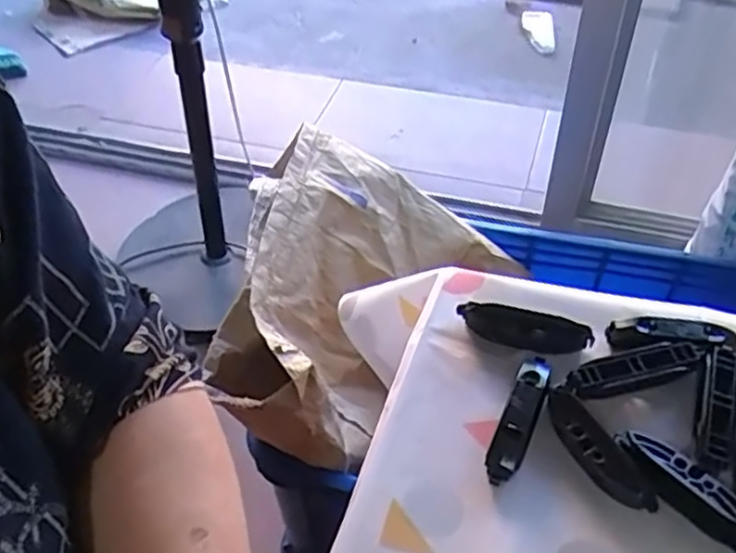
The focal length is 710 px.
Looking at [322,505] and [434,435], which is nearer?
[434,435]

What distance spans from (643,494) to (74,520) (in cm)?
26.5

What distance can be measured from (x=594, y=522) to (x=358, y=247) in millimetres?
480

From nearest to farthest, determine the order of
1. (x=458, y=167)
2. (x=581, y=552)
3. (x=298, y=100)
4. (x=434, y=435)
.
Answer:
(x=581, y=552) → (x=434, y=435) → (x=458, y=167) → (x=298, y=100)

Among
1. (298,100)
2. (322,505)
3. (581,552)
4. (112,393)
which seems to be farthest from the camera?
(298,100)

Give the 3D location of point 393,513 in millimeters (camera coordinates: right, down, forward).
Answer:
(13, 124, 375)

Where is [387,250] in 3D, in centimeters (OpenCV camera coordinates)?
(2.3, -2.9, 82.3)

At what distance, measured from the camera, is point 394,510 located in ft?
1.230

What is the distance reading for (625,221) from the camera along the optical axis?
4.001 feet

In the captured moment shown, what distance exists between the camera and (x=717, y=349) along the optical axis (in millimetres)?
413

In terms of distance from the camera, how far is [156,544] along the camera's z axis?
0.921 ft

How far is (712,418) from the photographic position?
39.0 centimetres

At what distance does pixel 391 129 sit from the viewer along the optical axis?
1.572 m

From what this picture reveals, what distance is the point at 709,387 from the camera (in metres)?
0.401

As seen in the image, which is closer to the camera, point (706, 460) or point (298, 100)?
point (706, 460)

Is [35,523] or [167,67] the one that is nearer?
[35,523]

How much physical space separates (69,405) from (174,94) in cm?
161.8

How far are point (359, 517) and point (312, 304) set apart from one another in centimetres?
39.5

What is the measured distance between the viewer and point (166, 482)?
11.57 inches

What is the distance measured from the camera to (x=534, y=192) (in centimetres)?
138.5

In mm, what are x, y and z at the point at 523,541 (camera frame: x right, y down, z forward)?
(78, 133, 360)

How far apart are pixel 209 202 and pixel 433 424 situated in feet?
2.888

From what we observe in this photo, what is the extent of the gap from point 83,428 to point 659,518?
0.281m
